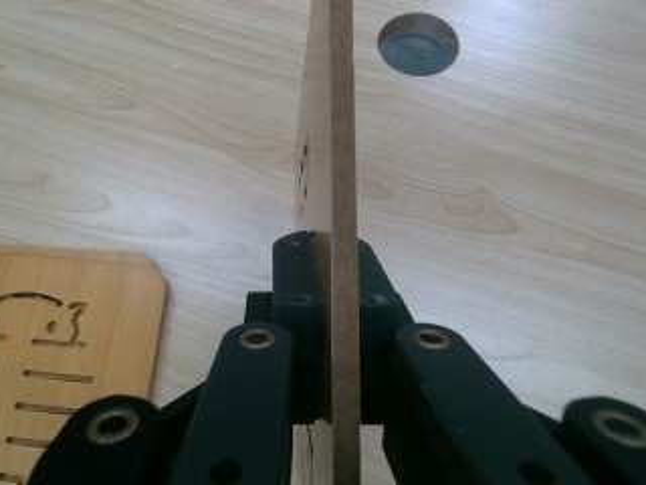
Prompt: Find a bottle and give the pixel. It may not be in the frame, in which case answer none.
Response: none

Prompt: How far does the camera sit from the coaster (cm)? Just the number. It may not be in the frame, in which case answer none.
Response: 7.9

